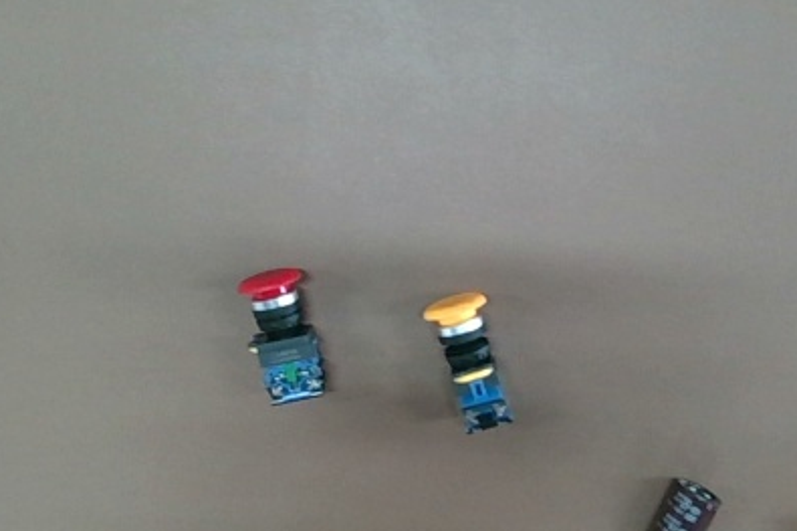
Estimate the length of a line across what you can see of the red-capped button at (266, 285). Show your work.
True span ≈ 3.9 cm
Endpoints: (239, 292), (303, 276)
Span in pixels = √((303 - 239)² + (292 - 276)²) = 66 px
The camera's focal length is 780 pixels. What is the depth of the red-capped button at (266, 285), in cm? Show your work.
Depth = focal length · true span / span in pixels = 780 · 3.9 / 66 = 46.1 cm
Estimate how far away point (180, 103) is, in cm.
46.5
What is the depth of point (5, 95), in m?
0.465
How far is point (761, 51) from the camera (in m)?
0.454
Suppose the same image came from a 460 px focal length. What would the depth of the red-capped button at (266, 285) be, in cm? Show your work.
Depth = focal length · true span / span in pixels = 460 · 3.9 / 66 = 27.2 cm
